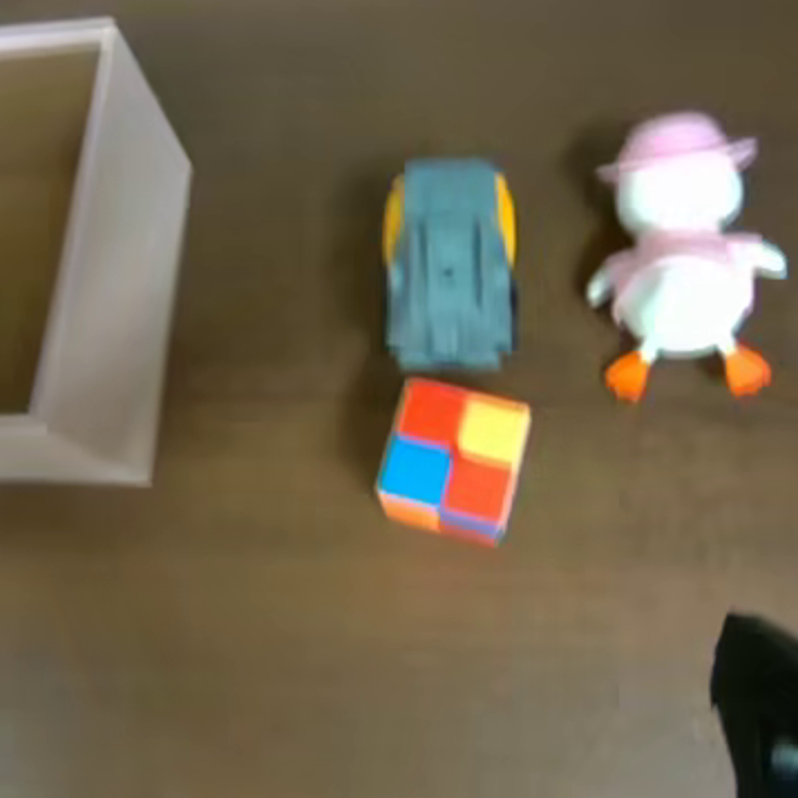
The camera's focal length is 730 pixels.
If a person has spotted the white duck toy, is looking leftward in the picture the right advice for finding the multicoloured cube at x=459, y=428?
Yes.
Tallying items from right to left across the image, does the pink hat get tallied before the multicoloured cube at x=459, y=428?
Yes.
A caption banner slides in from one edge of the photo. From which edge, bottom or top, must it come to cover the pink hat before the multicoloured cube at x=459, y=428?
Top.
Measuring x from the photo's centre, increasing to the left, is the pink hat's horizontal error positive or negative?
Negative.
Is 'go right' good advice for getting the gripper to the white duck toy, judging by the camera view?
Yes.
